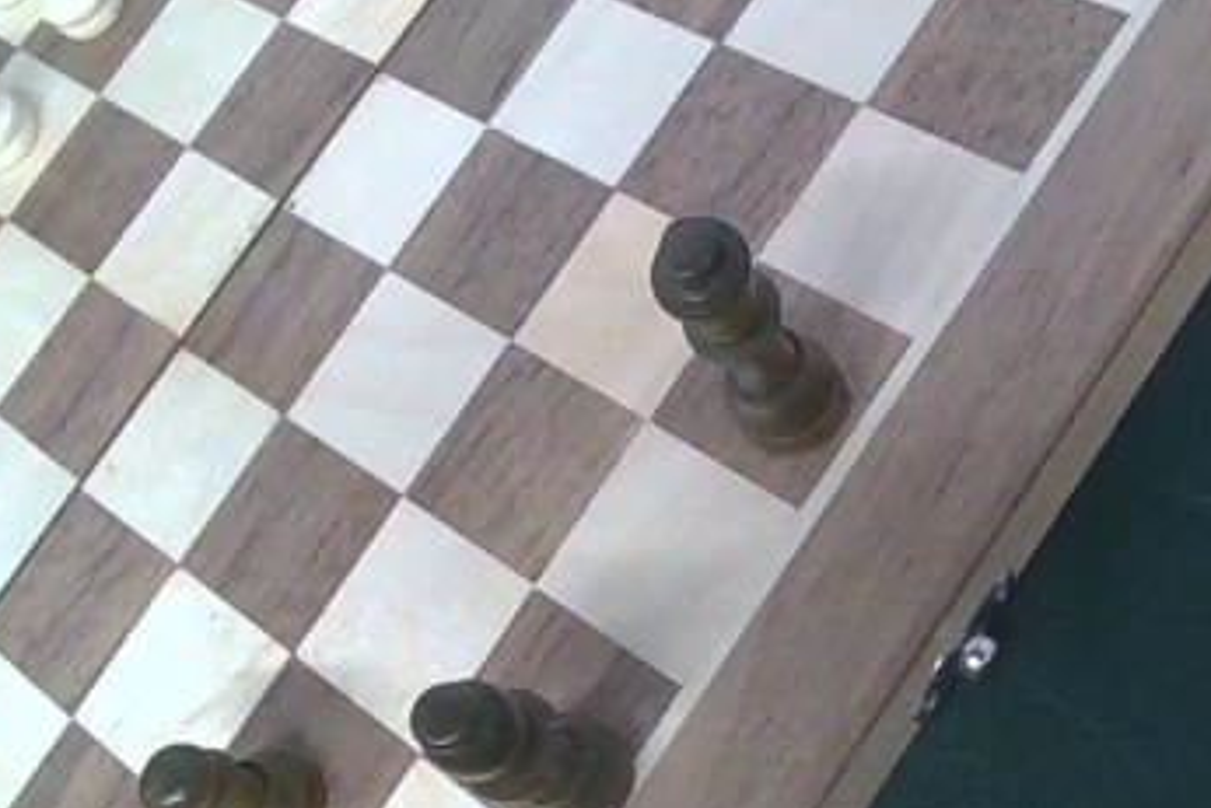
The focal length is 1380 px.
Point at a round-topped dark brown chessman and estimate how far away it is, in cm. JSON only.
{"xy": [260, 802], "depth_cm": 19.7}
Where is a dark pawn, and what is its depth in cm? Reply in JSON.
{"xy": [782, 383], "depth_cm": 18.8}
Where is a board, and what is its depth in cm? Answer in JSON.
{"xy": [299, 410], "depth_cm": 23.1}
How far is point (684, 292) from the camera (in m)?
0.165
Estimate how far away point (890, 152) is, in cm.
21.4
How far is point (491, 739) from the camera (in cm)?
16.2
